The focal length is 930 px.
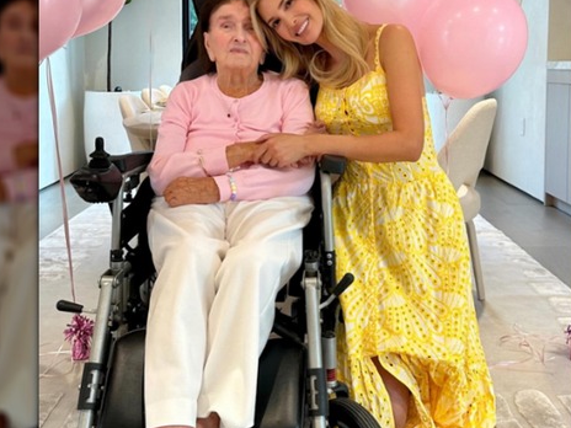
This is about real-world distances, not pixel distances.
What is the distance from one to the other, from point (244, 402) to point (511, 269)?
2.04 m

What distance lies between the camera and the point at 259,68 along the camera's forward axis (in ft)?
7.02

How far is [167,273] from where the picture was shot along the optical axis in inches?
65.1

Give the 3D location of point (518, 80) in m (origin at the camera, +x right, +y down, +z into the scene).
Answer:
(0.85, -0.49, 3.37)

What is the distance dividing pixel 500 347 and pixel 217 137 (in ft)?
4.00

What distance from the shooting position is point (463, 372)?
1978 millimetres

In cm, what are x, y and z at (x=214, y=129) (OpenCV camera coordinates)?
(-15, -18, 203)

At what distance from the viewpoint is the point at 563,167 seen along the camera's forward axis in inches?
141

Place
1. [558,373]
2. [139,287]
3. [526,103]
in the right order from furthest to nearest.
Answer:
[526,103]
[558,373]
[139,287]

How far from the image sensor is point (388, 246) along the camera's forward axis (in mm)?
1975

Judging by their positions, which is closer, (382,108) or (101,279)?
(101,279)

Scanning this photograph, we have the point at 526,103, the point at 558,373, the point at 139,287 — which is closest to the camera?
the point at 139,287

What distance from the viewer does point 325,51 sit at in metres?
2.12

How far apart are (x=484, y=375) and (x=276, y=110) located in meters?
0.74

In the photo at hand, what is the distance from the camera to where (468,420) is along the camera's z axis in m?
2.02

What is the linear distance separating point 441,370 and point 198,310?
64 centimetres

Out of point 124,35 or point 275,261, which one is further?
point 124,35

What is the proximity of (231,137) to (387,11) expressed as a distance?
56 cm

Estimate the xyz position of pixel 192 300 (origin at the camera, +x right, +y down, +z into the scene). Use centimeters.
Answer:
(-16, 15, 162)

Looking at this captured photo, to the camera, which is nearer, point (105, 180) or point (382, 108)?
point (105, 180)

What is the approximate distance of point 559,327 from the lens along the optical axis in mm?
2888

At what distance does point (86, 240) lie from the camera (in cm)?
304

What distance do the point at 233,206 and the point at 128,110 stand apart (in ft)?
3.48
